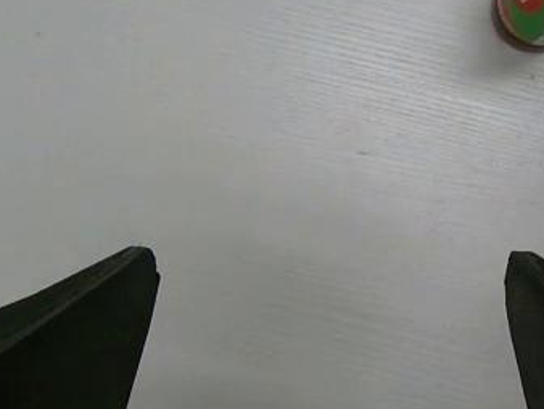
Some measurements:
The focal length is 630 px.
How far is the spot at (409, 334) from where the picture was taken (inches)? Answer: 14.9 in
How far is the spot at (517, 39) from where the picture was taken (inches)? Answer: 14.8 in
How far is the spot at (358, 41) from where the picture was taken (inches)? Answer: 15.2 in
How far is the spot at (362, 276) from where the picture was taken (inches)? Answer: 15.0 in
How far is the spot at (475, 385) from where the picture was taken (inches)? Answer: 14.7 in
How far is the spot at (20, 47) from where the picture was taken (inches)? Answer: 16.1 in
